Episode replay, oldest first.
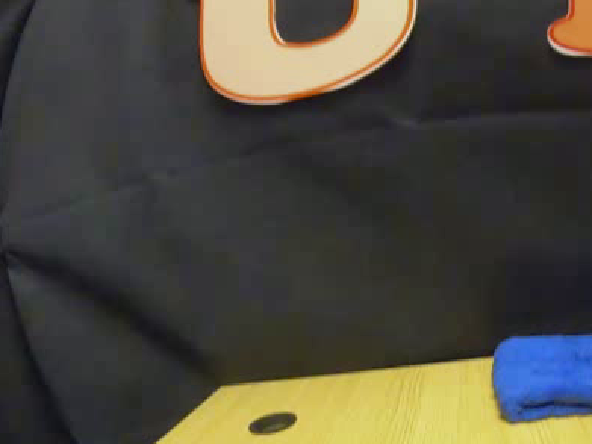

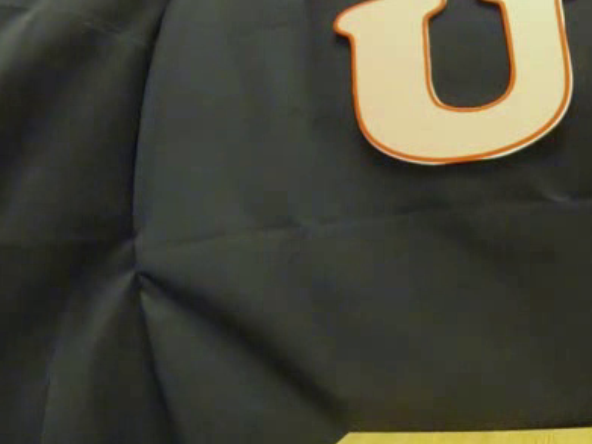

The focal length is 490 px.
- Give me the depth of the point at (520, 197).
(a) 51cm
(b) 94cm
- a
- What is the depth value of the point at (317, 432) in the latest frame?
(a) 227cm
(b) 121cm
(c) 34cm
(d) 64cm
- d
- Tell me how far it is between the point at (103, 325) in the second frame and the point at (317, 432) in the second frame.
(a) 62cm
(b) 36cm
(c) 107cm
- b
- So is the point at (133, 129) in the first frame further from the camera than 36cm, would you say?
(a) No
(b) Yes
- b
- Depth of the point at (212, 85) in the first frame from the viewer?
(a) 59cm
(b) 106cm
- a
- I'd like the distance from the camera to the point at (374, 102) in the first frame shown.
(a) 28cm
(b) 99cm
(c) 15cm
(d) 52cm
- d
